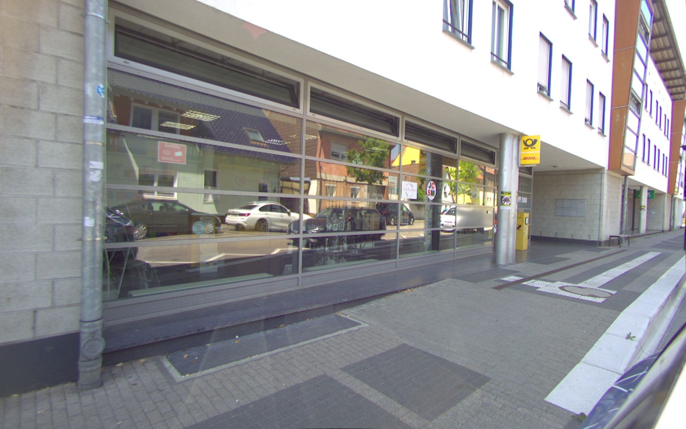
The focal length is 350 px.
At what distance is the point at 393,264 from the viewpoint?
685cm

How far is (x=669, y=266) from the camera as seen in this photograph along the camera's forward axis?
8.77 m

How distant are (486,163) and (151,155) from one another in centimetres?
857

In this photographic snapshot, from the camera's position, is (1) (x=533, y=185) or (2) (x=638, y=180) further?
(2) (x=638, y=180)

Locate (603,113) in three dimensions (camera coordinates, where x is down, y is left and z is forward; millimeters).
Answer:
(-3563, -10090, 13514)

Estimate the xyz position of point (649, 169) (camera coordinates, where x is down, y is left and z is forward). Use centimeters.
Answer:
(-222, -1758, 2006)

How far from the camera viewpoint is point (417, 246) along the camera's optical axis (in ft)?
28.8

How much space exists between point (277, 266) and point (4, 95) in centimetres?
574

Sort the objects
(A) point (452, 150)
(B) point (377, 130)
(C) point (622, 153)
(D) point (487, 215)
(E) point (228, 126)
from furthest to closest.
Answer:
(C) point (622, 153) → (D) point (487, 215) → (A) point (452, 150) → (E) point (228, 126) → (B) point (377, 130)

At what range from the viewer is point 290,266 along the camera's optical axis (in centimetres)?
773

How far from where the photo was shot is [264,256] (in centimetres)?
909

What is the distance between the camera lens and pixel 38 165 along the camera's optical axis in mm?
2566

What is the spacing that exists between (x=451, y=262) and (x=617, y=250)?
812 centimetres

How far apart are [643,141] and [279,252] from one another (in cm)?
2189

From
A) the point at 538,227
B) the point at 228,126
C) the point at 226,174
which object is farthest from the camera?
the point at 538,227

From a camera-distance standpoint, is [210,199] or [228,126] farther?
[210,199]

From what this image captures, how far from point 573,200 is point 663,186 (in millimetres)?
15812

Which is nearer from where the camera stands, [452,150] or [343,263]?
[343,263]

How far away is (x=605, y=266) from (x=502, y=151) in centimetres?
362

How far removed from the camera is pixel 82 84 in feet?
8.87

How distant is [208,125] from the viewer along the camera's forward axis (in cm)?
767

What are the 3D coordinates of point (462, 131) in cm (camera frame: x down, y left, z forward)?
(-184, -303, 864)

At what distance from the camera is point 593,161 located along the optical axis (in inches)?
510
